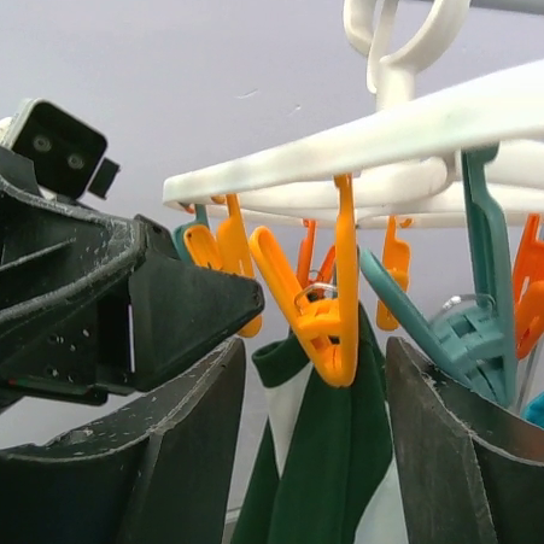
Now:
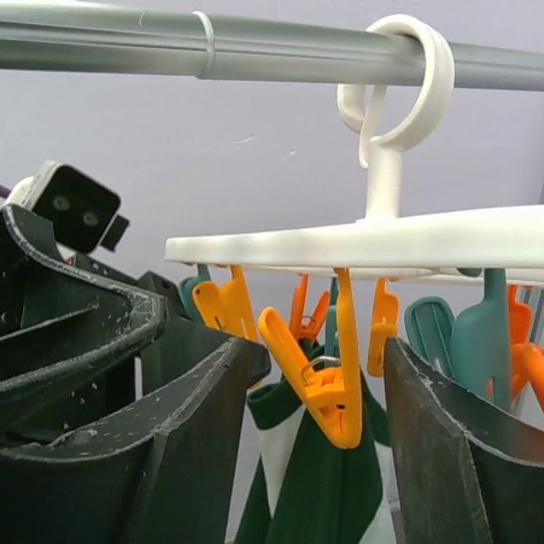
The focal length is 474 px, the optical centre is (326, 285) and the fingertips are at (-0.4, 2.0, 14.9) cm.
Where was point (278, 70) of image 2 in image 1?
out of view
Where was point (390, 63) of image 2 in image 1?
out of view
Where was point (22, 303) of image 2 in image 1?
[2, 245]
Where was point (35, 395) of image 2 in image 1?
[13, 335]
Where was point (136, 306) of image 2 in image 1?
[115, 235]
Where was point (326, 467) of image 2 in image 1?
[334, 420]
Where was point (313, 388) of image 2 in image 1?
[306, 318]
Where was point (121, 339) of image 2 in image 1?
[98, 270]
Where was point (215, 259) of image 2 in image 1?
[211, 192]
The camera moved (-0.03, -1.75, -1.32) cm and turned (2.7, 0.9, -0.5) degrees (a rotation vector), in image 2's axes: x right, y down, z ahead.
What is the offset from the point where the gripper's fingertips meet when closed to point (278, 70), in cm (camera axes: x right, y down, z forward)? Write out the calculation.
Same point in image 1: out of view, so can't triangulate
Depth ~ 16.1 cm
Right of the camera = (x - centre x) * depth / focal length = (278 - 326) * 16.1 / 474 = -1.6 cm
Down from the camera = (y - centre y) * depth / focal length = (70 - 285) * 16.1 / 474 = -7.3 cm
Offset = (right, down, depth) - fingertips = (-1.6, -7.3, 16.1) - (-0.4, 2.0, 14.9) = (-1.2, -9.3, 1.2) cm
Would the fingertips close on that exact spot? no
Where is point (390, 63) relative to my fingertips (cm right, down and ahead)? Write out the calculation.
Same point in image 1: out of view, so can't triangulate
Depth ~ 18.7 cm
Right of the camera = (x - centre x) * depth / focal length = (390 - 326) * 18.7 / 474 = 2.5 cm
Down from the camera = (y - centre y) * depth / focal length = (63 - 285) * 18.7 / 474 = -8.8 cm
Offset = (right, down, depth) - fingertips = (2.5, -8.8, 18.7) - (-0.4, 2.0, 14.9) = (2.9, -10.8, 3.8) cm
Would the fingertips close on that exact spot? no
